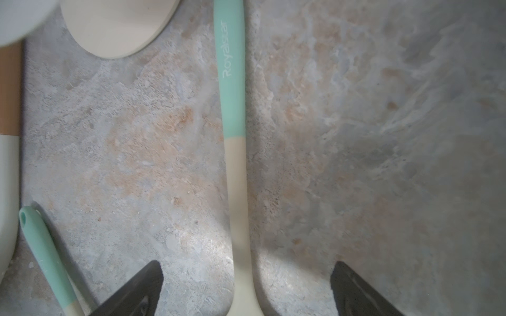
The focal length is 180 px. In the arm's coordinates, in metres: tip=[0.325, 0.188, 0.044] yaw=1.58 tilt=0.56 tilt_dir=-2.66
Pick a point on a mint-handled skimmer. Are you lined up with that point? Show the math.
Mint-handled skimmer: at (233, 109)
Spot straight below the gripper: (258, 244)
Gap right in the picture ≈ -0.015 m
Gap up in the picture ≈ 0.087 m
Picture right, in the arm's axes = (cos(yaw), sin(yaw)) = (cos(1.58), sin(1.58)) = (-0.009, 1.000)
Picture up, in the arm's axes = (-sin(yaw), cos(yaw)) = (-1.000, -0.009)
Move = gap right * picture right + gap up * picture up = -0.015 * (-0.009, 1.000) + 0.087 * (-1.000, -0.009) = (-0.087, -0.016) m
Goal = tip + move = (0.325, 0.188) + (-0.087, -0.016) = (0.238, 0.172) m
Distance to move = sqrt((-0.087)^2 + (-0.016)^2) = 0.088 m
Lined up (within 0.02 m)? 0.088 >= 0.02, so no
